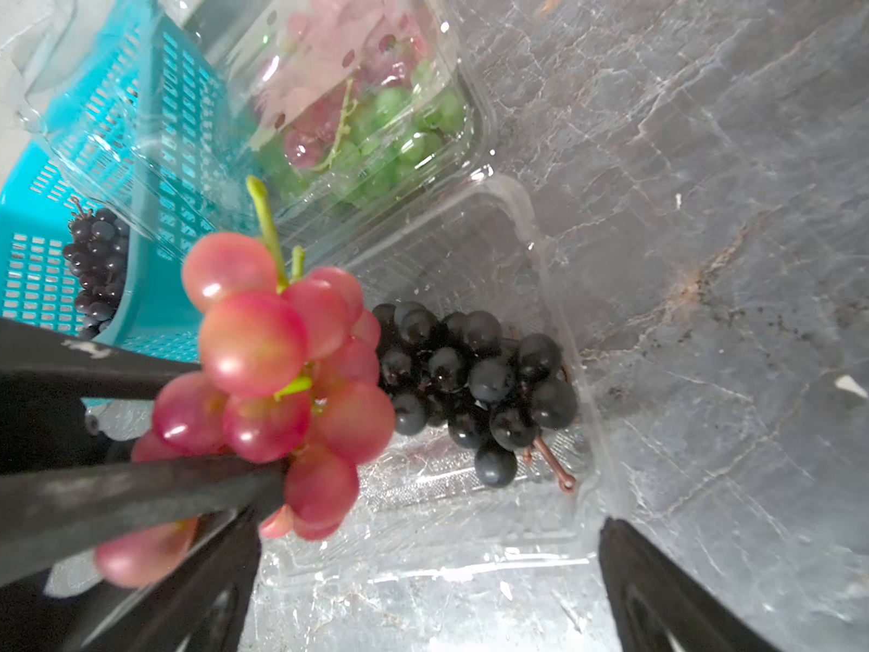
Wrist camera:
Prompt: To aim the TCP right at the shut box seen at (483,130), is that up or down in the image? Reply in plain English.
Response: The answer is up.

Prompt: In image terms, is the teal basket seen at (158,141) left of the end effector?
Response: yes

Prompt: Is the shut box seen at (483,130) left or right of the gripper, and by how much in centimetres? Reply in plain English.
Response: Estimate: 2.7 centimeters to the right.

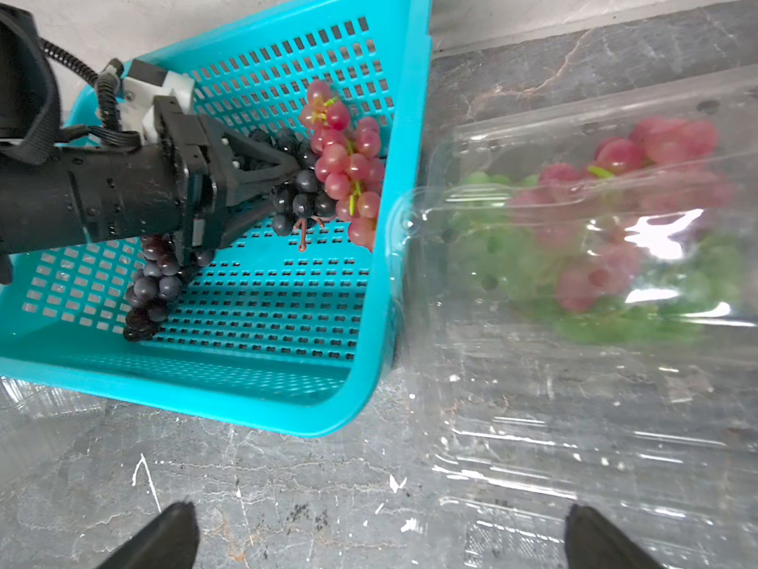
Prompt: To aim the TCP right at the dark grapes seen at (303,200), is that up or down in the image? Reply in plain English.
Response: The answer is up.

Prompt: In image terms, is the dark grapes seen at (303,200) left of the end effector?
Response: yes

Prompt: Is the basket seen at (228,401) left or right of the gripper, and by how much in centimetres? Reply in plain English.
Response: Estimate: 7.8 centimeters to the left.

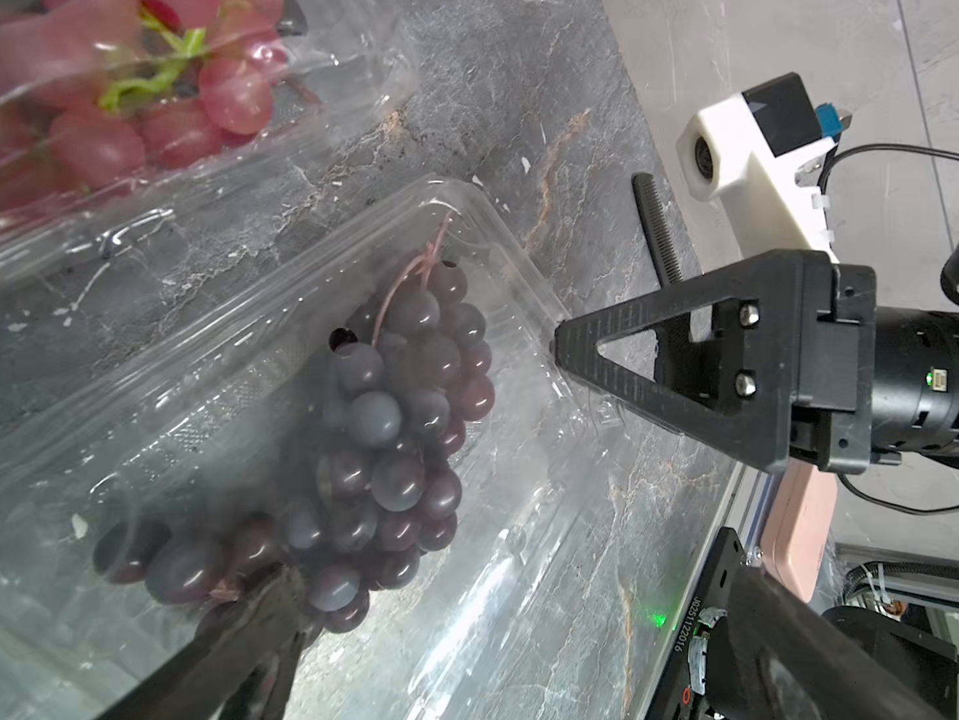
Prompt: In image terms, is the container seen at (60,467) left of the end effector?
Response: yes

